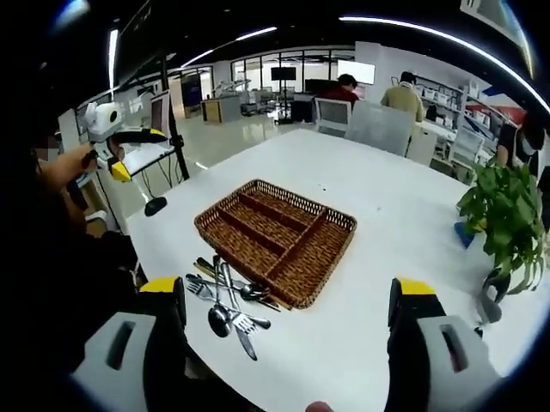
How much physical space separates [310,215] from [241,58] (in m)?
7.370

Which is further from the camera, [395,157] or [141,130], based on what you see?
[395,157]

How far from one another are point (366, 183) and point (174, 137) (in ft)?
2.970

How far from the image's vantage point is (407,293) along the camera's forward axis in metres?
0.077

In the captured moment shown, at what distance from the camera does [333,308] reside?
0.989ft

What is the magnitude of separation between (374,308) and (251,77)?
717.8cm

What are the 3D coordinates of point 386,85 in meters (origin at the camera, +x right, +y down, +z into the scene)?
(2.845, -3.230, 3.791)

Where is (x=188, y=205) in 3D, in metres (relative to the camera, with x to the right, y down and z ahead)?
(-0.340, 0.022, 0.572)

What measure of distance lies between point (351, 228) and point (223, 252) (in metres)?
0.324

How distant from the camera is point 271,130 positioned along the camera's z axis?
3951 mm

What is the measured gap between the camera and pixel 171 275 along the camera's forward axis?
1.159 feet

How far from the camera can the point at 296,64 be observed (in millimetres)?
5037

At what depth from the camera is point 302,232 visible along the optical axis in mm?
451

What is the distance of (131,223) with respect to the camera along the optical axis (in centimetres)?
48.9

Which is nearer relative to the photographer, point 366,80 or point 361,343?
point 361,343

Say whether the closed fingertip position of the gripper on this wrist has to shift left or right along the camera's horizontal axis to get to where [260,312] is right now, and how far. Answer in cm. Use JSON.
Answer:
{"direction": "left", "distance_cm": 6.0}

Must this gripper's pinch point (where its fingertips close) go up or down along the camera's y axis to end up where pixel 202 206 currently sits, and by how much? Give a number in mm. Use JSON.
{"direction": "up", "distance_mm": 31}

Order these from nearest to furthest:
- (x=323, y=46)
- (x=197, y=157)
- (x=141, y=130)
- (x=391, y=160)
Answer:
1. (x=141, y=130)
2. (x=391, y=160)
3. (x=197, y=157)
4. (x=323, y=46)

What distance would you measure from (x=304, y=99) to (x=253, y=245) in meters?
4.892

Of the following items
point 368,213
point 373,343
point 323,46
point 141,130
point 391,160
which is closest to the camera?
point 373,343

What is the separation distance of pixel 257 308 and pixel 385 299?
0.877 ft

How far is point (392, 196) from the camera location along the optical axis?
58.5 cm

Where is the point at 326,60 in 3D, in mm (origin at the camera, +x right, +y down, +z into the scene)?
(1338, -4604, 4593)

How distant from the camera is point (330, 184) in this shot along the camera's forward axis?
0.653 metres

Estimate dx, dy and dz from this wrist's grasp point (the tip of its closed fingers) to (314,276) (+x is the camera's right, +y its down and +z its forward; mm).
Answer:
(50, 111, 233)

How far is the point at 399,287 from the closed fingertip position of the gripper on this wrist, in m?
0.072

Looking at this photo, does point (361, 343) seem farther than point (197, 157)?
No
